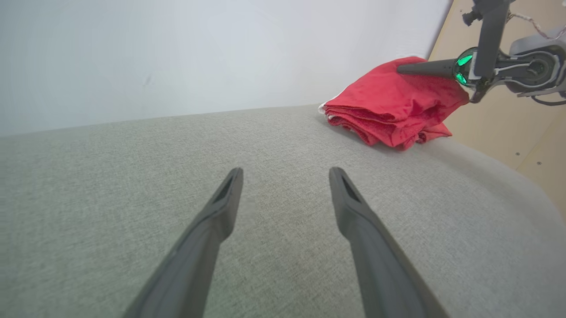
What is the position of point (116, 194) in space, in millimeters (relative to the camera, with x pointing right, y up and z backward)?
(-111, -29, -145)

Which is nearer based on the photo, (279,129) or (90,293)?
(90,293)

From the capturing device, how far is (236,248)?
12.5 centimetres

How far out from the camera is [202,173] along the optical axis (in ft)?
0.592

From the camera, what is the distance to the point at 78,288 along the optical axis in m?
0.093

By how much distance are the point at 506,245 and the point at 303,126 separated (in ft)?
0.822

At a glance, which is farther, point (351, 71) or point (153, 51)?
point (351, 71)

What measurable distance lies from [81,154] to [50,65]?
27.1cm

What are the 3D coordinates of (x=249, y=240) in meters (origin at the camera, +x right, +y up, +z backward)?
(-0.019, -0.053, -0.132)

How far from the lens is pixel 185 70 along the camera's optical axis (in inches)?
17.29

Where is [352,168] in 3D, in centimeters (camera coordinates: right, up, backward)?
(7.7, -1.6, -22.9)

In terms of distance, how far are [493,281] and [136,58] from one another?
1.783ft

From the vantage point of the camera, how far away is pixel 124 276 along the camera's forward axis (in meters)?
0.102

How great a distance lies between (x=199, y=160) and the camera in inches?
7.76

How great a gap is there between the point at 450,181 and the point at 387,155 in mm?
78

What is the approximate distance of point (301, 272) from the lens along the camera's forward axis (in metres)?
0.120

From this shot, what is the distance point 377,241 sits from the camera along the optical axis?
0.062 m

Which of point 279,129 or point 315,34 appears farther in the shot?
point 315,34

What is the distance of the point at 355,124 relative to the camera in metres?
0.305

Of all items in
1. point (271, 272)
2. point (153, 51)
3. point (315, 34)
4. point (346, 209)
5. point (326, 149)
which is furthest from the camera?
point (315, 34)

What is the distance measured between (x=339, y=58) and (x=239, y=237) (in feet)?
2.123

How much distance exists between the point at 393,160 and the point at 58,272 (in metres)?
0.304

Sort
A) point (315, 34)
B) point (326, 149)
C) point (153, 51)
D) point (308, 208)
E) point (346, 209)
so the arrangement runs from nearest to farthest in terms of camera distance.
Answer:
point (346, 209)
point (308, 208)
point (326, 149)
point (153, 51)
point (315, 34)
